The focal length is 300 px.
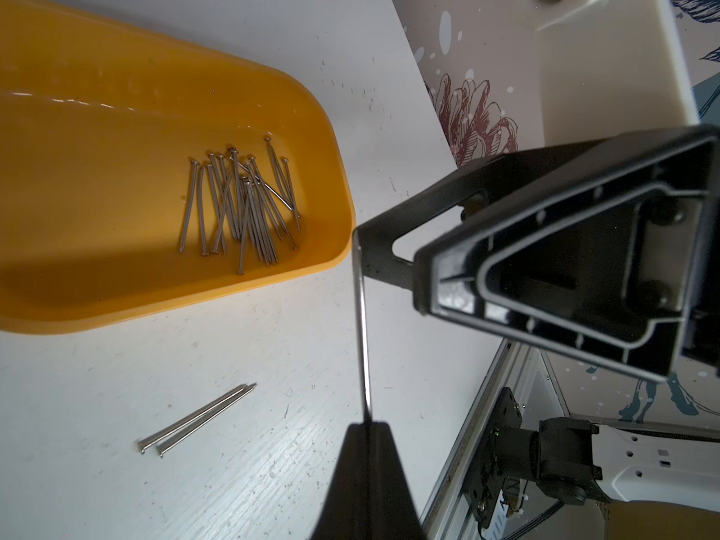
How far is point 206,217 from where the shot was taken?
0.26 m

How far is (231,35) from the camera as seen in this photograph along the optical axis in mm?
314

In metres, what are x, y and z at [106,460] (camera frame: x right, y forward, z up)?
(-0.157, 0.198, -0.110)

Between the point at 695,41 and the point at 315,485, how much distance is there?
0.70 meters

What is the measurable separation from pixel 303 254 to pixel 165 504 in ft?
0.66

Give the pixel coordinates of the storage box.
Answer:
(87,303)

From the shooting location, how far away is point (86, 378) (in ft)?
0.65

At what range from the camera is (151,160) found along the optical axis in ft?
0.80

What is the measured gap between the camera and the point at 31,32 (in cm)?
17.3

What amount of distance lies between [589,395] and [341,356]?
684mm

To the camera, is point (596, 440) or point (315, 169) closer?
point (315, 169)

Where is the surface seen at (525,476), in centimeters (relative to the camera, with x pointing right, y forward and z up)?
(23.4, 42.1, -27.3)

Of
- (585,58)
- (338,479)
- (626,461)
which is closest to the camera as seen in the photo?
(338,479)

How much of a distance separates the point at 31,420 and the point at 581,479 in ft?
1.68

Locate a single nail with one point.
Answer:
(362, 326)

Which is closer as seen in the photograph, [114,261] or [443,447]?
[114,261]

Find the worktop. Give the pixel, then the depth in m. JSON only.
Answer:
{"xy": [63, 374], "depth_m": 0.193}

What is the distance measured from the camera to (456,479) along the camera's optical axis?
40.7cm

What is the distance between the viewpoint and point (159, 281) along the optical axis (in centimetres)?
23.1

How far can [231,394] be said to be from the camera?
0.25m
